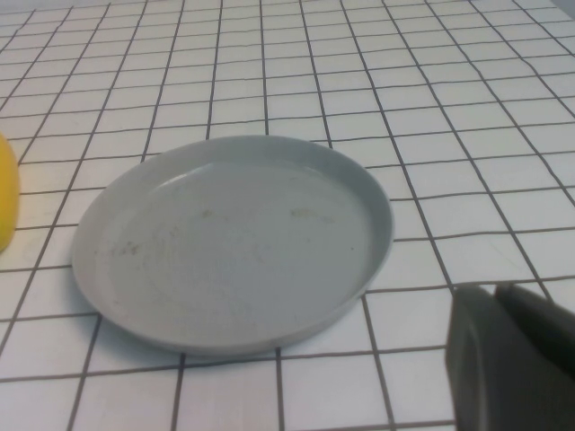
1. From where this photo was taken, how far away is the spot at (x=61, y=92)? Reply in plain English.
51.2 cm.
2. Going by depth from the camera, is the grey plate at (x=234, y=241) the nearer one relative to the spot at (x=345, y=76)? (Y/N)
Y
3. Let me know the depth of the spot at (x=429, y=251). Reply in plain English.
The spot at (x=429, y=251) sits about 32.1 cm away.
4. For the log: distance between the grey plate at (x=234, y=241) and the spot at (x=570, y=156)? Reply in plain English.
24.6 cm or so.
5. What is the distance between the camera and the spot at (x=464, y=167)? Reply in plain English.
Close to 38.6 cm.
6. In this picture, how far from the camera is the spot at (x=326, y=188)? Reply in plain English.
Around 37.0 cm.
